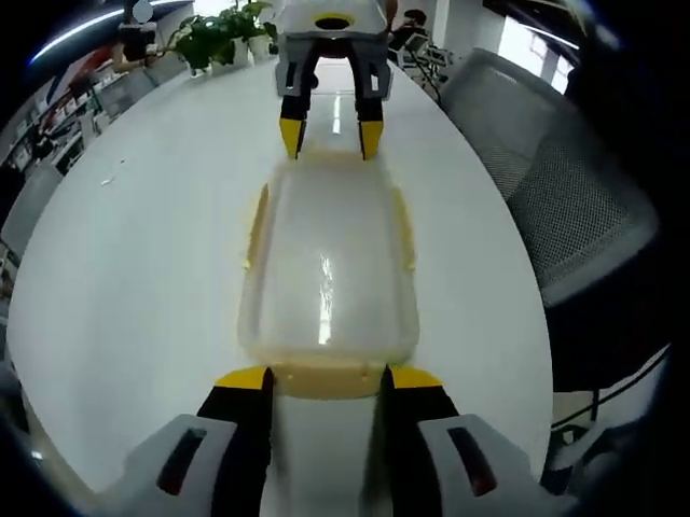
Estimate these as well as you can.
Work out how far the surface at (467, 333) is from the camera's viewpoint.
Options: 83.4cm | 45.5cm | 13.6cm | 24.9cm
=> 13.6cm
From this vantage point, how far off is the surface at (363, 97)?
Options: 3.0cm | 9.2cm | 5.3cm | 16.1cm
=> 16.1cm
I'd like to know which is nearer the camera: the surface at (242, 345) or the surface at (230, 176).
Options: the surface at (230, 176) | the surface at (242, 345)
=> the surface at (242, 345)
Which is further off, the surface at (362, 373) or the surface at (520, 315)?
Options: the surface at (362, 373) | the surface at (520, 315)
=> the surface at (520, 315)
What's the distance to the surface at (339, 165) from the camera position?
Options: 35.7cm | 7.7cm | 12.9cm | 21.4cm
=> 21.4cm
